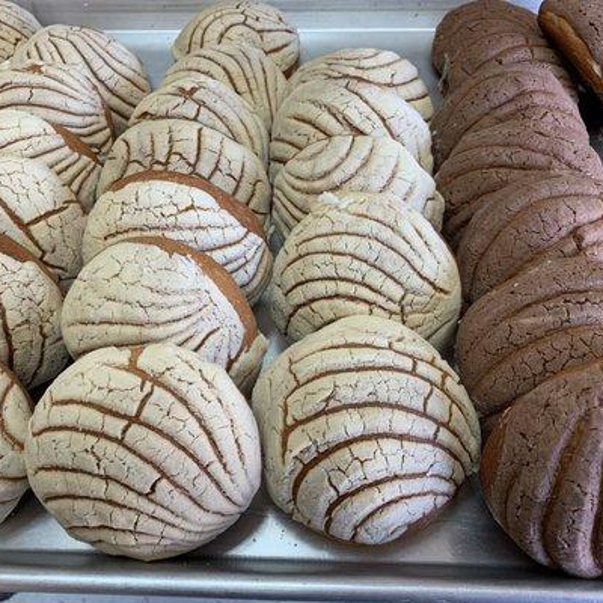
- is the white concha located at (143, 453) closer than 31 centimetres to the camera
[A] No
[B] Yes
- [A]
- Camera distance of the brown chocolate concha located at (555, 326)?
[A] 72 centimetres
[B] 131 centimetres
- [A]
- Estimate depth: the spot at pixel (382, 305).
[A] 136 centimetres
[B] 241 centimetres
[C] 77 centimetres
[D] 44 centimetres
- [C]
